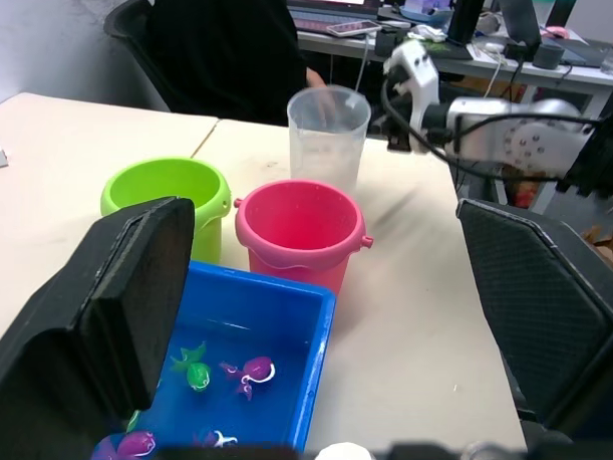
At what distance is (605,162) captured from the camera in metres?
0.320

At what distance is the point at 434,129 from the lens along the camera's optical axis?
388 mm

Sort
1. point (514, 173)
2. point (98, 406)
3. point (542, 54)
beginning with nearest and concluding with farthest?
point (98, 406) → point (514, 173) → point (542, 54)

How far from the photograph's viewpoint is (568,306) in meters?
0.062

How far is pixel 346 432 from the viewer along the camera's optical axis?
26.4 cm

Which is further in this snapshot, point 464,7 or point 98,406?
point 464,7

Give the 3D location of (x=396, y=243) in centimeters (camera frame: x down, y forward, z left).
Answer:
(1.5, 42.7, -9.7)

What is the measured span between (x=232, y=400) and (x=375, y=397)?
0.343 feet

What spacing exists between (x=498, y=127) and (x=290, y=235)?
0.215m

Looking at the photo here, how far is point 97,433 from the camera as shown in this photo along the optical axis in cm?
6.4

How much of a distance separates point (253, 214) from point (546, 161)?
0.870 ft

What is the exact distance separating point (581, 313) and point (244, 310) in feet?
0.821

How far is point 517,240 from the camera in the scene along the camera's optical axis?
75 millimetres

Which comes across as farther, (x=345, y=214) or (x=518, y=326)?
(x=345, y=214)

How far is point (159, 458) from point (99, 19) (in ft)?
3.590

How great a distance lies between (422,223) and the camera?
447 millimetres

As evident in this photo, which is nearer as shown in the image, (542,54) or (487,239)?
(487,239)

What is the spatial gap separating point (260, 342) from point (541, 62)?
1003 mm

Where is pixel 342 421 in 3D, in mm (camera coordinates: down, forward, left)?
(132, 270, -25)

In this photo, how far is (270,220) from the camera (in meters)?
0.358

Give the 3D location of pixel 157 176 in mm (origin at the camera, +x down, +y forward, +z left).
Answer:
(-50, 367, 140)

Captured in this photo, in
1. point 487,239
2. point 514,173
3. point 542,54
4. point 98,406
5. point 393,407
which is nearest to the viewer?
point 98,406

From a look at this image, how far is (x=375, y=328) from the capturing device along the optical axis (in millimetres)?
344
